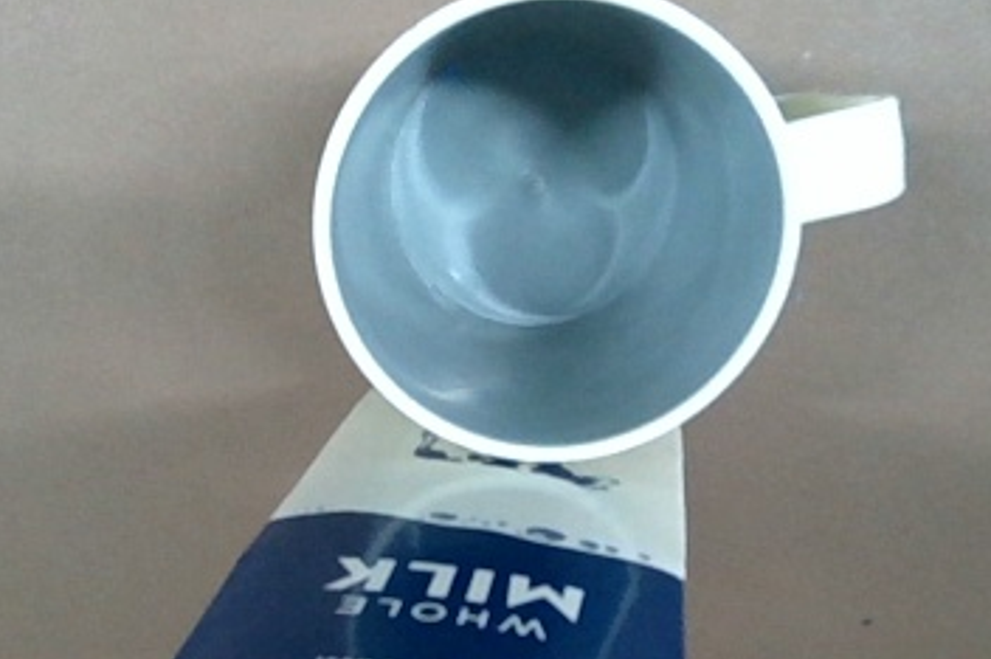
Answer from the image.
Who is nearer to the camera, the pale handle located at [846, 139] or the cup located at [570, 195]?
pale handle
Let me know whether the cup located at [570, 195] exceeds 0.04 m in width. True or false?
True
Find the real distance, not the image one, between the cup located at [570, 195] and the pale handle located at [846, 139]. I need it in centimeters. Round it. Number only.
9
